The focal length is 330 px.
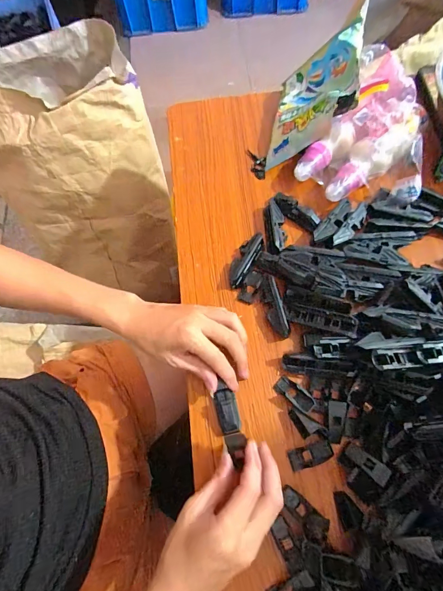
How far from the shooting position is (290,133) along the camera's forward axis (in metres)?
0.419

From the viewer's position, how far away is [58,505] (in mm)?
345

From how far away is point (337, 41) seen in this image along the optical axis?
1.320ft

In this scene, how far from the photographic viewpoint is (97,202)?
0.675 m

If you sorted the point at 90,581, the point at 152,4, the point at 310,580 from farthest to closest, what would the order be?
1. the point at 152,4
2. the point at 90,581
3. the point at 310,580

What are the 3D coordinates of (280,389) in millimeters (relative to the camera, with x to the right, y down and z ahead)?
(61, 96, 339)

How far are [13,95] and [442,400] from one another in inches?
29.78

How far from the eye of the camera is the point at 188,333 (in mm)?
309

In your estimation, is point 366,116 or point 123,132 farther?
point 123,132

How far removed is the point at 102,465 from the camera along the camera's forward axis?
410mm

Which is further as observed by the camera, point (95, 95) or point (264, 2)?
point (264, 2)

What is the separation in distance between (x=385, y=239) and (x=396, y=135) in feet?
0.435

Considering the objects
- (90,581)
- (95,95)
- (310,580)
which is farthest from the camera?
(95,95)

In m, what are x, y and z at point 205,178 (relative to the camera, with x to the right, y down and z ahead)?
(-0.022, -0.162, 0.458)

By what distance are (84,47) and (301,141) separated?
22.40 inches

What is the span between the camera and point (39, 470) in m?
0.339

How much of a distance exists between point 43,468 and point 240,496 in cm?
21.8

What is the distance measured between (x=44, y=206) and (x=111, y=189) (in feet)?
0.536

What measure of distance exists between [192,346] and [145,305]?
7.2cm

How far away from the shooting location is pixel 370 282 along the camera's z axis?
0.363 metres

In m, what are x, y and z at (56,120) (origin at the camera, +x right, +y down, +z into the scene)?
(-0.286, -0.303, 0.575)

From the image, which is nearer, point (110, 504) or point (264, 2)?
point (110, 504)

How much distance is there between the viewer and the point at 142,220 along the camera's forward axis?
725 mm
